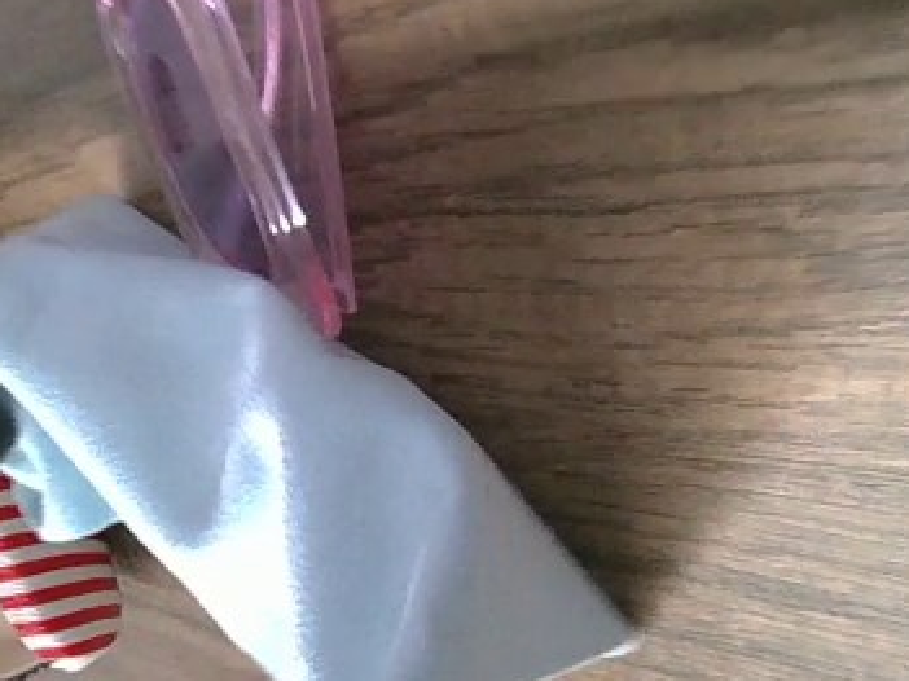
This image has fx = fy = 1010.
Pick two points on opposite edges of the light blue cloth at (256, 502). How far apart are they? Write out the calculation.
True size ≈ 4.4 cm
Endpoints: (192, 588), (364, 358)
Size in pixels = √((364 − 192)² + (588 − 358)²) = 287 px
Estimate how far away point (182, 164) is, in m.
0.184
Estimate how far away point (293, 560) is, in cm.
13.7
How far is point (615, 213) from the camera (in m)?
0.146
